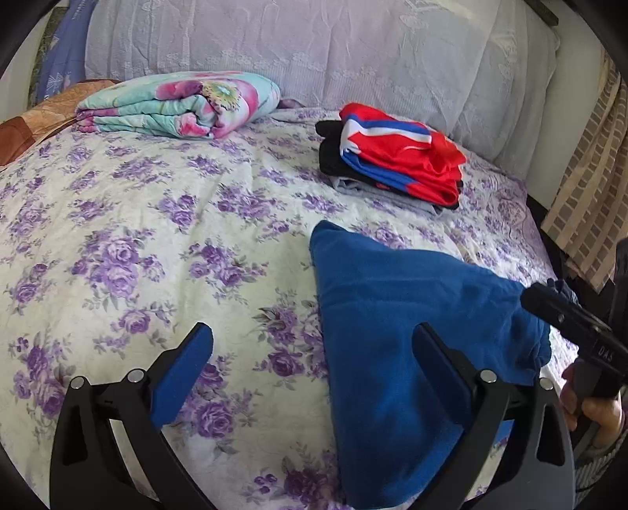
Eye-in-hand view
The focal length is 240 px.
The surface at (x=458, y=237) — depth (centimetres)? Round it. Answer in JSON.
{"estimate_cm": 37}

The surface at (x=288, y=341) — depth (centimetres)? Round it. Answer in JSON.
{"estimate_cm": 14}

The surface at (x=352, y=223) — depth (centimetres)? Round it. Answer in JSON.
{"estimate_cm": 29}

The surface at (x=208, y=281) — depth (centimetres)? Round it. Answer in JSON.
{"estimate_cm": 16}

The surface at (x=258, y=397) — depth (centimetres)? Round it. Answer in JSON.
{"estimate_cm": 11}

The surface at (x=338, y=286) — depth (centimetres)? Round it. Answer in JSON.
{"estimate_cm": 15}

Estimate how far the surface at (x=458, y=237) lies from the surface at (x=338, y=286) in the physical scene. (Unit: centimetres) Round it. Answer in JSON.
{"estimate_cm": 33}

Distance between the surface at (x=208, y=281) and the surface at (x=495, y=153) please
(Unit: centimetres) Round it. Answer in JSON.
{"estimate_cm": 103}

